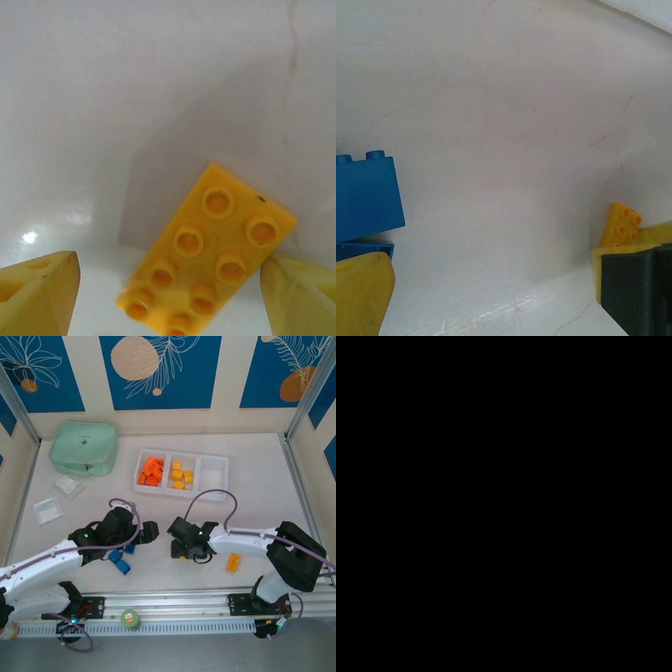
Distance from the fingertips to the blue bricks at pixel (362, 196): 102 millimeters.
